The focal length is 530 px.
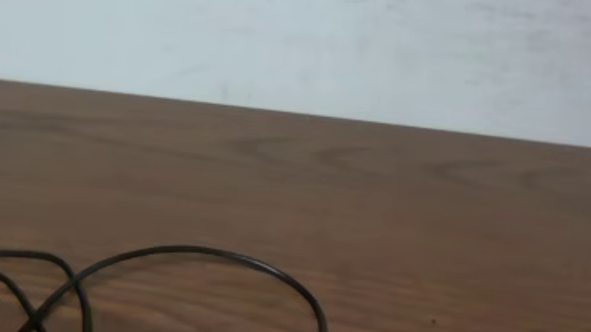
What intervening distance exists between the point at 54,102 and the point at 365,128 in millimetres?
348

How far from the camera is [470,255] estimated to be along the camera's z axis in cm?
42.1

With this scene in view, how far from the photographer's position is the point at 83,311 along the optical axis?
0.311 m

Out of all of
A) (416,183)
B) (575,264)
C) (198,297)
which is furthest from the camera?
(416,183)

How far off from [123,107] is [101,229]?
0.752 feet

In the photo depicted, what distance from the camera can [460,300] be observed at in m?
0.372

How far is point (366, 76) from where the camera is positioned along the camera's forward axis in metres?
0.604

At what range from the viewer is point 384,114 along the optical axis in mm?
625

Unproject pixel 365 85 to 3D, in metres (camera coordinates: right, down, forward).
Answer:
(0.077, -0.091, 0.608)

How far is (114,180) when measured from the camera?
1.467ft

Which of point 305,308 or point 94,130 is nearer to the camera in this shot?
point 305,308

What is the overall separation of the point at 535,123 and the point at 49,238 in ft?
1.750

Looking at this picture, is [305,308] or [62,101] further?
[62,101]

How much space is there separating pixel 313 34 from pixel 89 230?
32.7 cm

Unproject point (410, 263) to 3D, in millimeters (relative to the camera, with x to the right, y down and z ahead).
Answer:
(86, 74, 402)

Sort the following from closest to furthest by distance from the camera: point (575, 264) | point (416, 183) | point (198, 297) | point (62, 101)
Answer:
1. point (198, 297)
2. point (575, 264)
3. point (416, 183)
4. point (62, 101)

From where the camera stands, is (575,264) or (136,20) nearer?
(575,264)

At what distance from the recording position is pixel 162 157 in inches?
19.39

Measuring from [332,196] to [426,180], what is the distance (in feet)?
0.354

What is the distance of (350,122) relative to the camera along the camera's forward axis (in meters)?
0.622

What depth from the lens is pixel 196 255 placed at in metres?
0.375

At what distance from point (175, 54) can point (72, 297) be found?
343 millimetres

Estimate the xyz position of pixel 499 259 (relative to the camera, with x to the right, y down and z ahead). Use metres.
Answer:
(0.159, 0.074, 0.420)
